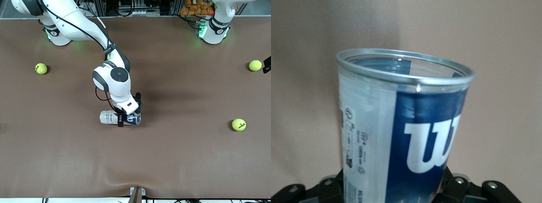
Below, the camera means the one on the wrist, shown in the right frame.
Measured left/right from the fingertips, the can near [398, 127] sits 0.5 centimeters to the right.
